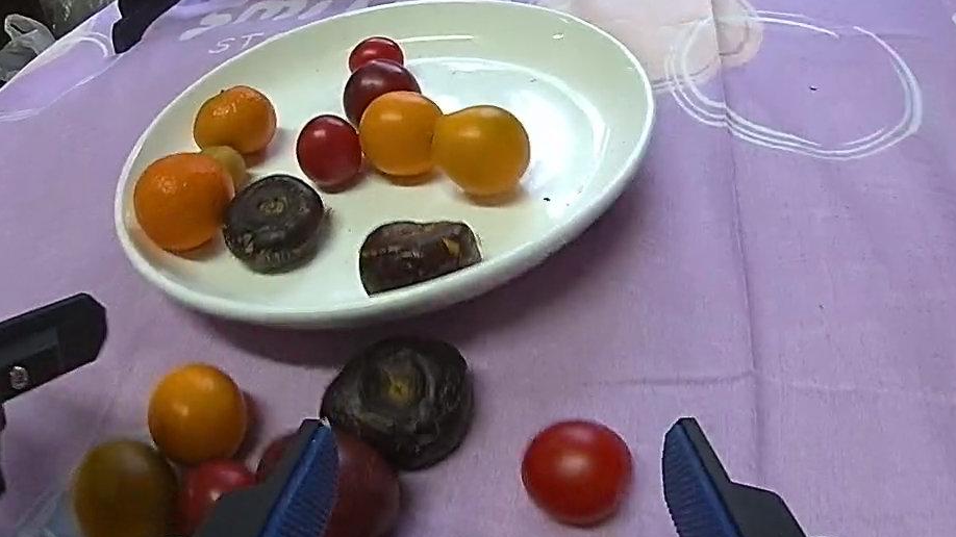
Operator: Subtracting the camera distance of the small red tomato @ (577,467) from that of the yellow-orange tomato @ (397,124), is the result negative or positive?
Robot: Positive
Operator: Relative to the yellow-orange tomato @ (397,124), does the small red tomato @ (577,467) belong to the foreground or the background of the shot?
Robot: The foreground
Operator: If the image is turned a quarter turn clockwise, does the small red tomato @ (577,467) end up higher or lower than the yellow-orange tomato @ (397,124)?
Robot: Lower
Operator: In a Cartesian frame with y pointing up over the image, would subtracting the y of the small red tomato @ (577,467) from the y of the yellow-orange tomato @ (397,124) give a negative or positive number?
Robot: Positive
